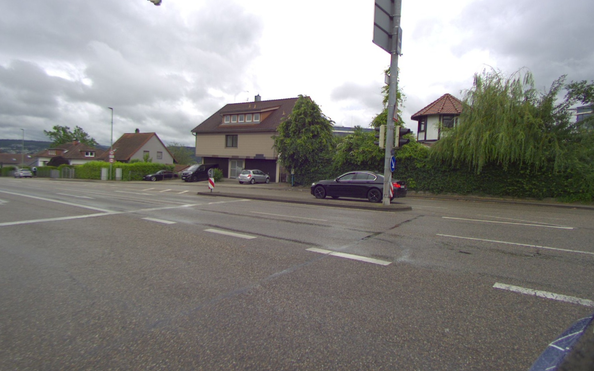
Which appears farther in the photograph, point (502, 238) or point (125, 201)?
point (125, 201)

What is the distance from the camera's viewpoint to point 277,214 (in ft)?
36.1

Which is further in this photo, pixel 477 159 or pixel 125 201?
pixel 477 159

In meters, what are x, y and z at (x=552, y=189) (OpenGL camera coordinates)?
(14.14, -0.21, -19.76)

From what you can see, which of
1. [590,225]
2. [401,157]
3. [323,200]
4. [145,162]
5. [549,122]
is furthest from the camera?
[145,162]

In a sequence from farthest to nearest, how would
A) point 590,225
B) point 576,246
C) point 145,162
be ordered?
point 145,162 > point 590,225 > point 576,246

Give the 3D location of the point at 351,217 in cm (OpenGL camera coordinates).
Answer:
(158, -90, -1027)

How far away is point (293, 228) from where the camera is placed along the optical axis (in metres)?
8.45

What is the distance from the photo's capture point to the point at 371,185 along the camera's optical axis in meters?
16.3

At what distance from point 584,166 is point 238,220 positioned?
19296 millimetres

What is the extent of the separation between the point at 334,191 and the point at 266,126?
2183 cm

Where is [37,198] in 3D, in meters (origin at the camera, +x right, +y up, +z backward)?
(-12.21, -0.59, -15.74)

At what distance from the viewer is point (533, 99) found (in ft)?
70.8

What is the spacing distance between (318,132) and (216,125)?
1851cm

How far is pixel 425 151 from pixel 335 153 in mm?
6869

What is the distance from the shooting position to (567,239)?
24.9 ft

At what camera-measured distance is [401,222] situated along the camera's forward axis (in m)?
9.32

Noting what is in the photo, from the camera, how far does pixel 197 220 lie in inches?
371

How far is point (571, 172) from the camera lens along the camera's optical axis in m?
19.0

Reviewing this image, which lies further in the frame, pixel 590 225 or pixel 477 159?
pixel 477 159

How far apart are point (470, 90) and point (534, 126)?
3.85 m

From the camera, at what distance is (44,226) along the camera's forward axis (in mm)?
8415

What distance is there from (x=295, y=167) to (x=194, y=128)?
20.8 meters
